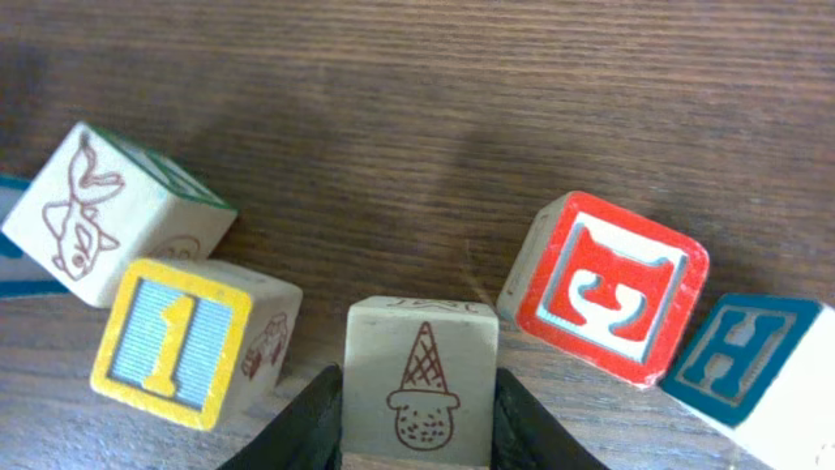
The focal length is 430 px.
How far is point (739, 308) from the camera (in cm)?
9.9
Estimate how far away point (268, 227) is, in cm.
12.0
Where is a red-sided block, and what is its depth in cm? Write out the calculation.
Location: (607, 276)
Opposite edges: (573, 353), (637, 215)
Span in pixels = √((637 - 573)² + (353 - 215)²) = 152 px
True span ≈ 2.9 cm
Depth = focal length × true span / span in pixels = 430 × 2.9 / 152 = 8.2 cm
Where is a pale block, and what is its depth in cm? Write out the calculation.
Location: (422, 341)
Opposite edges: (345, 375), (493, 385)
Span in pixels = √((493 - 345)² + (385 - 375)²) = 148 px
True span ≈ 3.0 cm
Depth = focal length × true span / span in pixels = 430 × 3.0 / 148 = 8.7 cm
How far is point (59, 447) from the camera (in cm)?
11.9
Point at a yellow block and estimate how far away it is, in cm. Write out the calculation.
Location: (151, 398)
Opposite edges: (149, 412), (195, 274)
Span in pixels = √((195 - 149)² + (412 - 274)²) = 145 px
True span ≈ 2.9 cm
Depth = focal length × true span / span in pixels = 430 × 2.9 / 145 = 8.6 cm
